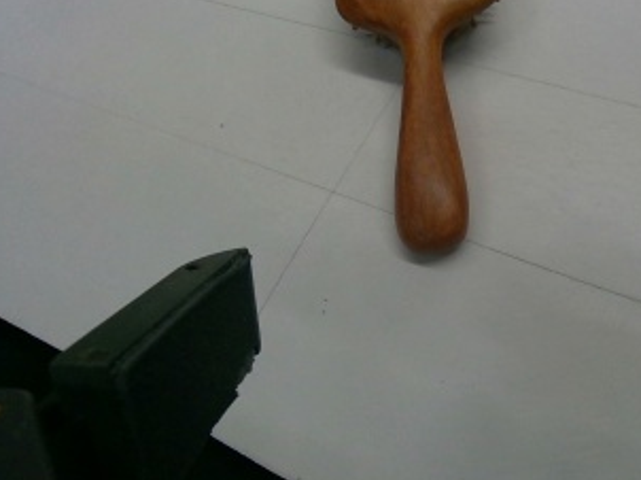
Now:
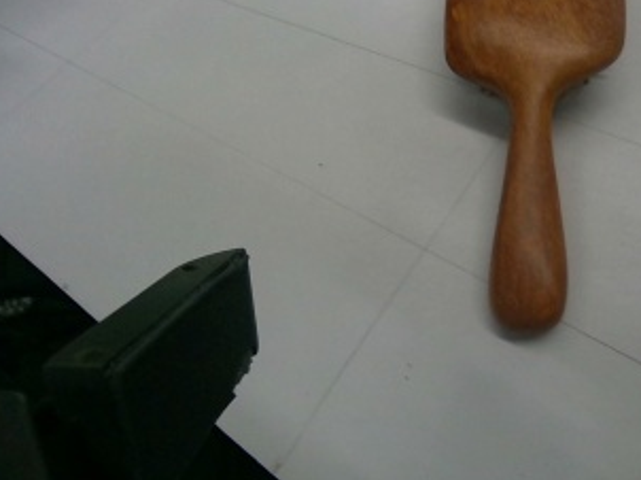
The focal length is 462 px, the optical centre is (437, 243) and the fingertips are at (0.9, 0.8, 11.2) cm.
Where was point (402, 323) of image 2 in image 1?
[315, 262]
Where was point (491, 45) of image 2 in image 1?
out of view
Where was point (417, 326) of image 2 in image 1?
[329, 262]
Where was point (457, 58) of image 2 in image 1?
[347, 5]
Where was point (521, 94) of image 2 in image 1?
[409, 33]
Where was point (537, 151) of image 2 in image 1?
[430, 84]
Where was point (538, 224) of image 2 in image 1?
[434, 148]
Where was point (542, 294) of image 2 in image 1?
[443, 210]
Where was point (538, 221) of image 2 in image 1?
[434, 147]
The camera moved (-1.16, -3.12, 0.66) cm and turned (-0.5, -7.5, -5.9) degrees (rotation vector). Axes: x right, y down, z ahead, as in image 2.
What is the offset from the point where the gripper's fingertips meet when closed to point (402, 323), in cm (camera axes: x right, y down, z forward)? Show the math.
Match in image 1: (315, 262)
Lens distortion: small
With the camera's turn undone = (315, 262) rotated by (0.5, 7.5, 5.9) degrees = (377, 248)
Parallax in y = 248 - 323 = -75 px
Pixels from centre = 248 - 243 = 5 px
Depth = (focal length × move down - pixels from centre × move ahead) / parallax = (462 × (-3.12) - 5 × 0.66) / (-75) = (-1441.44 - 3.3) / (-75) = -1444.74 / (-75) = 19.3 cm
Right of the camera = (x - centre x) × depth / focal length = (402 - 437) × 19.3 / 462 = -1.5 cm
Down from the camera = (y - centre y) × depth / focal length = (323 - 243) × 19.3 / 462 = 3.3 cm
From the fingertips = (right, down, depth) - fingertips = (-1.5, 3.3, 19.3) - (0.9, 0.8, 11.2) = (-2.4, 2.5, 8.1) cm
Between the fingers? no
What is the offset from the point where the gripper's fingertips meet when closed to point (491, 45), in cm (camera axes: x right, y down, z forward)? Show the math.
Match in image 1: out of view, so can't triangulate
Depth by eye ≈ 20.5 cm
Right of the camera = (x - centre x) × depth / focal length = (491 - 437) × 20.5 / 462 = 2.4 cm
Down from the camera = (y - centre y) × depth / focal length = (45 - 243) × 20.5 / 462 = -8.8 cm
From the fingertips = (right, down, depth) - fingertips = (2.4, -8.8, 20.5) - (0.9, 0.8, 11.2) = (1.5, -9.6, 9.3) cm
Between the fingers? no
